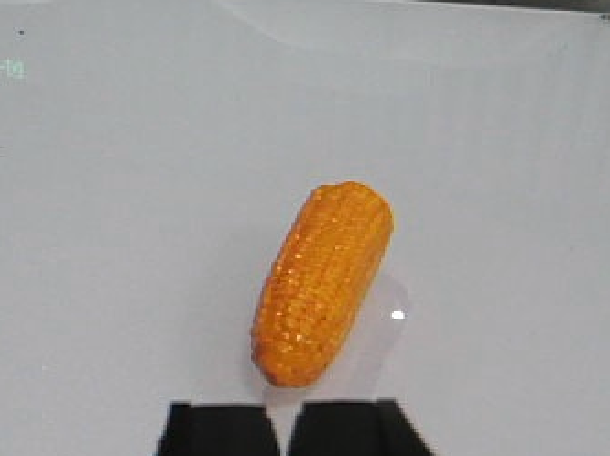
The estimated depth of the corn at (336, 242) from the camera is 16 inches.
